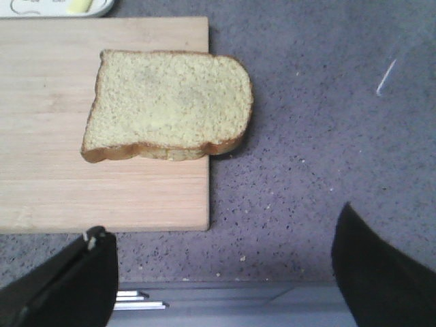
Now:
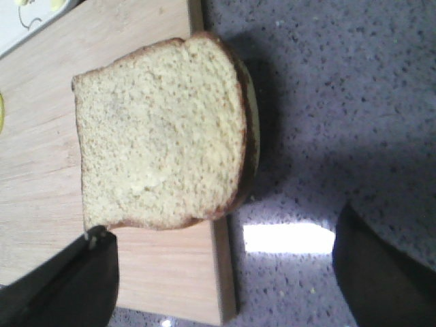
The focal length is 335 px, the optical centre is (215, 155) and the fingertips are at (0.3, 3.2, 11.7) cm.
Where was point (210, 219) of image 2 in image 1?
[219, 147]
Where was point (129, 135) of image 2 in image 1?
[158, 92]
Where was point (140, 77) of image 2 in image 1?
[176, 64]
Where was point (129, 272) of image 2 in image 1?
[113, 195]
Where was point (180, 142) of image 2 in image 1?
[204, 102]
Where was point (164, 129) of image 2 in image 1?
[193, 93]
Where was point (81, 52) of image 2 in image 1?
[99, 42]
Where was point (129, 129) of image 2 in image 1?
[159, 88]
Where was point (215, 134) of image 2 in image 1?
[232, 102]
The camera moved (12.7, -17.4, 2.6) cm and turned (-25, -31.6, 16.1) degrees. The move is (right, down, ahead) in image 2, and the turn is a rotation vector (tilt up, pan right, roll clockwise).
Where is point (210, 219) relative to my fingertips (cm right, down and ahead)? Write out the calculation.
Match in image 1: (219, 147)
Lens distortion: small
Corrected for the turn = (219, 147) rotated by (25, 31.6, -16.1) degrees = (413, -65)
Shift in y = -65 - 219 = -284 px
Pixels from centre = -65 - 155 = -220 px
Depth = (focal length · move down - pixels from centre · move ahead) / shift = (335 · (-17.4) - (-220) · 2.6) / (-284) = (-5829 - (-572)) / (-284) = -5257 / (-284) = 18.5 cm
Right of the camera = (x - centre x) · depth / focal length = (210 - 215) · 18.5 / 335 = -0.3 cm
Down from the camera = (y - centre y) · depth / focal length = (219 - 155) · 18.5 / 335 = 3.5 cm
From the fingertips = (right, down, depth) - fingertips = (-0.3, 3.5, 18.5) - (0.3, 3.2, 11.7) = (-0.6, 0.3, 6.8) cm
If I closed now, would that point be between the fingertips? no
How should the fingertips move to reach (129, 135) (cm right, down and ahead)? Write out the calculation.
Match in image 1: (158, 92)
Lens distortion: small
Corrected for the turn = (158, 92) rotated by (25, 31.6, -16.1) degrees = (313, -101)
Shift in y = -101 - 135 = -236 px
Pixels from centre = -101 - 155 = -256 px
Depth = (focal length · move down - pixels from centre · move ahead) / shift = (335 · (-17.4) - (-256) · 2.6) / (-236) = (-5829 - (-665.6)) / (-236) = -5163.4 / (-236) = 21.9 cm
Right of the camera = (x - centre x) · depth / focal length = (129 - 215) · 21.9 / 335 = -5.6 cm
Down from the camera = (y - centre y) · depth / focal length = (135 - 155) · 21.9 / 335 = -1.3 cm
From the fingertips = (right, down, depth) - fingertips = (-5.6, -1.3, 21.9) - (0.3, 3.2, 11.7) = (-5.9, -4.5, 10.2) cm
If I closed now, would that point be between the fingertips? no
